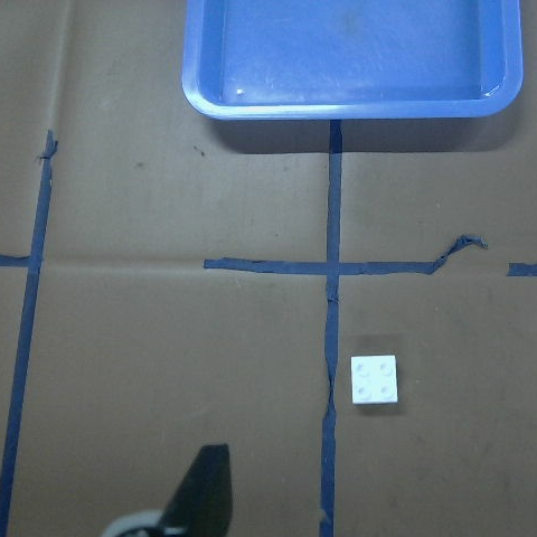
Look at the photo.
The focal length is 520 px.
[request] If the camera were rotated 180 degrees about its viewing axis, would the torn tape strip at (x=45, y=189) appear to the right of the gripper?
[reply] yes
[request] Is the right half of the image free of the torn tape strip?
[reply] yes
